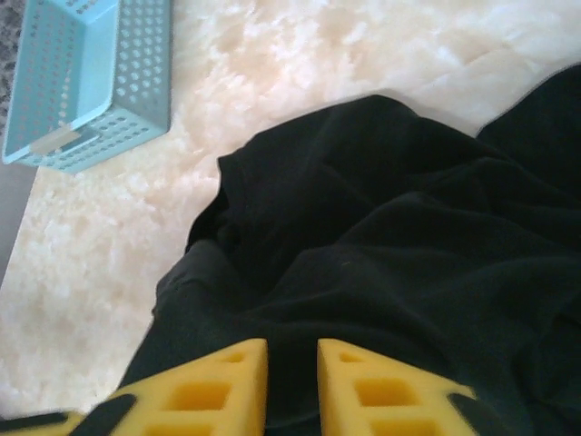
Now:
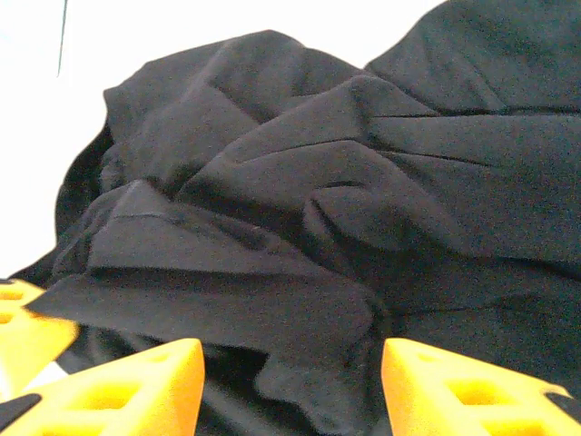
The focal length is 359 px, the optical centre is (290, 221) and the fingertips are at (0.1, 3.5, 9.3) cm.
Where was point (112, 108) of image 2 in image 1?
[226, 176]
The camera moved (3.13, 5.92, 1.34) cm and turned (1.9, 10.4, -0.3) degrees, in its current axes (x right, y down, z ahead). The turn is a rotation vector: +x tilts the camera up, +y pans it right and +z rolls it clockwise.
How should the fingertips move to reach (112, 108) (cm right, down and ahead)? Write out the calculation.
In image 1: (226, 176)
Lens distortion: small
With the camera's turn undone = (226, 176) rotated by (-1.9, -10.4, 0.3) degrees = (156, 186)
Shift in y = 186 - 108 = 78 px
Pixels from centre = 186 - 221 = -35 px
Depth = (focal length * move down - pixels from centre * move ahead) / shift = (359 * 5.92 - (-35) * 1.34) / 78 = (2125.28 - (-46.9)) / 78 = 2172.18 / 78 = 27.8 cm
Right of the camera ≈ -14.0 cm
Down from the camera ≈ -8.9 cm
Offset = (right, down, depth) - fingertips = (-14.0, -8.9, 27.8) - (0.1, 3.5, 9.3) = (-14.1, -12.4, 18.5) cm
Between the fingers? no
